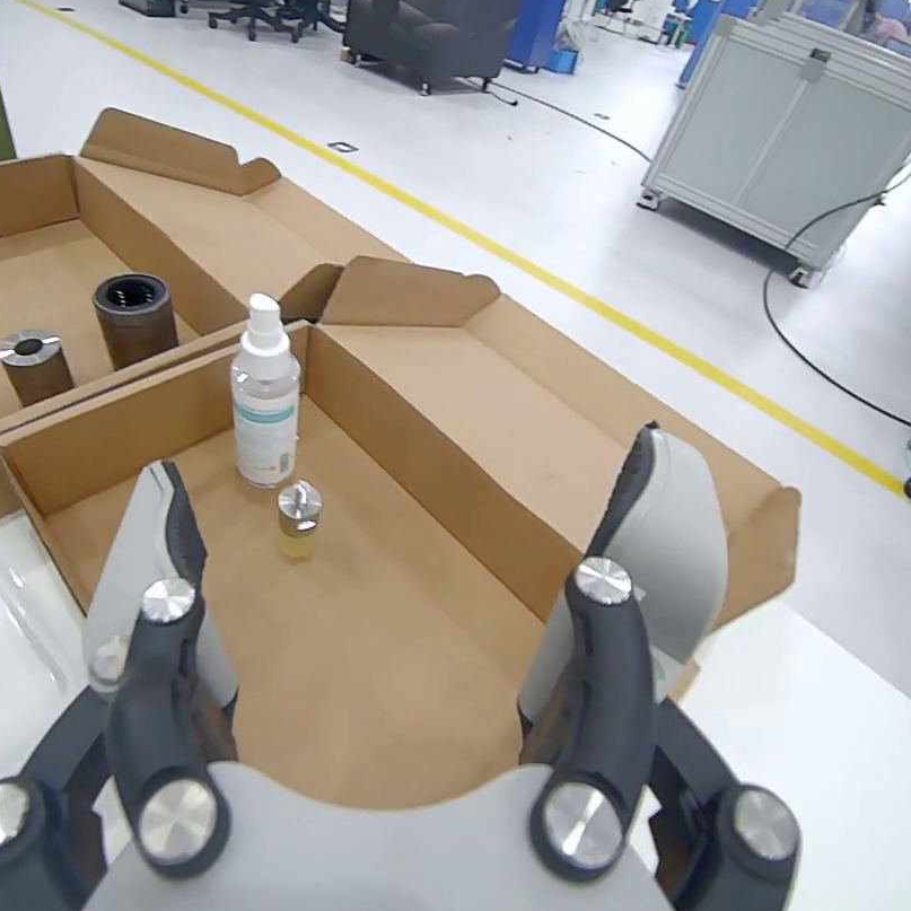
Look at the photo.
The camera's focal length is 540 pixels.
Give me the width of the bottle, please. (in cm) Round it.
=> 4 cm or so.
